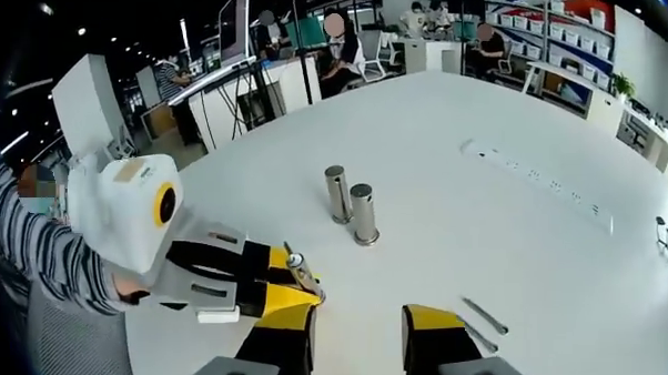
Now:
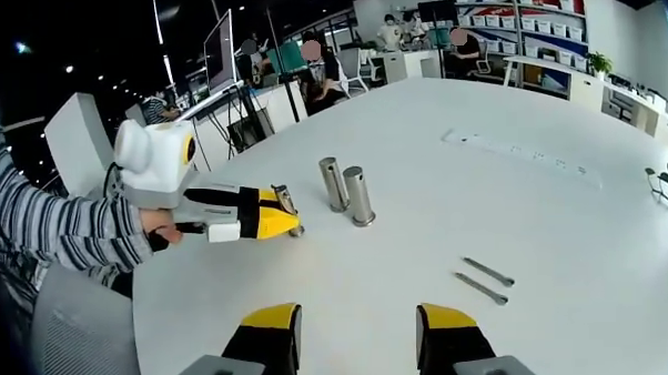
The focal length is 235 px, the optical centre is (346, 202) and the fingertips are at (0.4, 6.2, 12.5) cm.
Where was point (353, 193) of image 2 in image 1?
[359, 211]
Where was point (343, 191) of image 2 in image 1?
[347, 202]
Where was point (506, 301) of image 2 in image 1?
[497, 349]
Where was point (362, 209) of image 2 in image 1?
[366, 227]
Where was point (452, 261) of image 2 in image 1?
[451, 298]
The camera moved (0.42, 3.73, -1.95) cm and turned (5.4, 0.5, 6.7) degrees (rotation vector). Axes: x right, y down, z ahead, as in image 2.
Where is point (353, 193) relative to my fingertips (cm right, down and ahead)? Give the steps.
In image 1: (359, 211)
Lens distortion: small
Without the rotation = (359, 211) rotated by (-5.4, -0.5, -6.7) degrees = (359, 232)
Shift in y = 232 - 193 = 39 px
Pixels from centre = 232 - 202 = 30 px
Depth = (focal length * move down - pixels from centre * move ahead) / shift = (235 * 3.73 - 30 * (-1.95)) / 39 = (876.55 - (-58.5)) / 39 = 935.05 / 39 = 24.0 cm
Right of the camera = (x - centre x) * depth / focal length = (353 - 346) * 24.0 / 235 = 0.7 cm
Down from the camera = (y - centre y) * depth / focal length = (193 - 202) * 24.0 / 235 = -0.9 cm
From the fingertips = (right, down, depth) - fingertips = (0.7, -0.9, 24.0) - (0.4, 6.2, 12.5) = (0.3, -7.1, 11.5) cm
Between the fingers? no
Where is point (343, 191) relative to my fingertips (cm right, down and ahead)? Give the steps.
In image 1: (347, 202)
Lens distortion: small
Without the rotation = (347, 202) rotated by (-5.4, -0.5, -6.7) degrees = (346, 224)
Shift in y = 224 - 191 = 33 px
Pixels from centre = 224 - 202 = 22 px
Depth = (focal length * move down - pixels from centre * move ahead) / shift = (235 * 3.73 - 22 * (-1.95)) / 33 = (876.55 - (-42.9)) / 33 = 919.45 / 33 = 27.9 cm
Right of the camera = (x - centre x) * depth / focal length = (343 - 346) * 27.9 / 235 = -0.4 cm
Down from the camera = (y - centre y) * depth / focal length = (191 - 202) * 27.9 / 235 = -1.3 cm
From the fingertips = (right, down, depth) - fingertips = (-0.4, -1.3, 27.9) - (0.4, 6.2, 12.5) = (-0.8, -7.5, 15.4) cm
Between the fingers? no
